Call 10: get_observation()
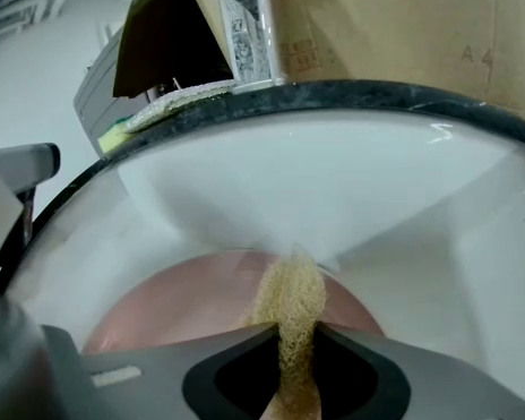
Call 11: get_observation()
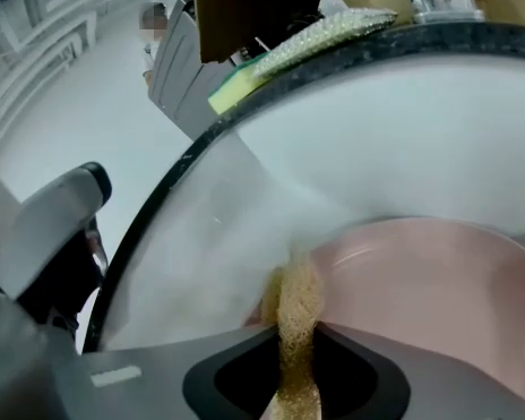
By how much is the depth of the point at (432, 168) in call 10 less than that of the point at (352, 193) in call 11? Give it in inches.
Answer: 3.0 inches
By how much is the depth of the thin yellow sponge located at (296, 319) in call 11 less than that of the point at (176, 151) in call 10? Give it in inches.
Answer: 2.7 inches
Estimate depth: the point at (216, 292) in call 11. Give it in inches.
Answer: 6.2 inches
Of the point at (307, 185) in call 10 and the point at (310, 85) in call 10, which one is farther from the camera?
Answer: the point at (307, 185) in call 10
